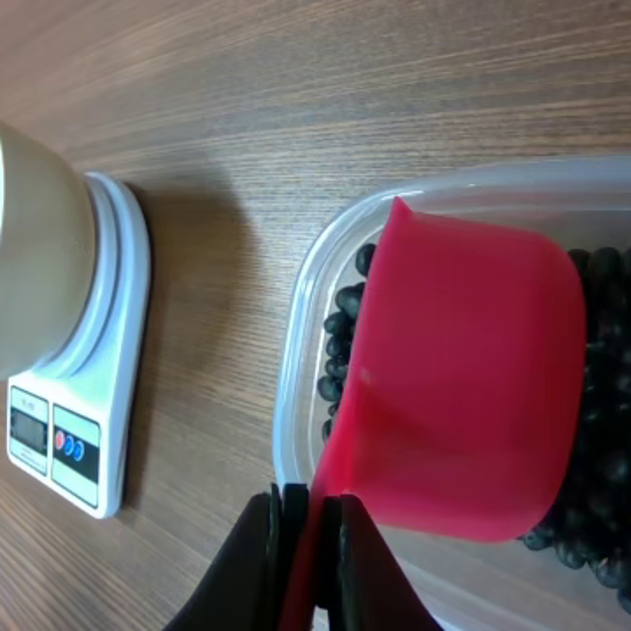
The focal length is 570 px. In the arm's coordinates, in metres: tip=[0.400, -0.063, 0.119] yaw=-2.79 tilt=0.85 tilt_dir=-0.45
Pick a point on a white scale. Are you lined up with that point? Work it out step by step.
White scale: pixel (70, 395)
Where the gripper would land if lowered vertically: (416, 493)
Offset right in the image ≈ -0.296 m
Offset up in the image ≈ 0.021 m
Image right, in the arm's axes = (cos(yaw), sin(yaw)) = (cos(-2.79), sin(-2.79)) = (-0.939, -0.344)
Image up, in the arm's axes = (-sin(yaw), cos(yaw)) = (0.344, -0.939)
Move = offset right × image right + offset up × image up = -0.296 × (-0.939, -0.344) + 0.021 × (0.344, -0.939) = (0.285, 0.082) m
Target = tip + move = (0.400, -0.063) + (0.285, 0.082) = (0.685, 0.019) m
Distance to move = √(0.285² + 0.082²) = 0.297 m
Lined up (within 0.02 m)? 0.297 ≥ 0.02, so no
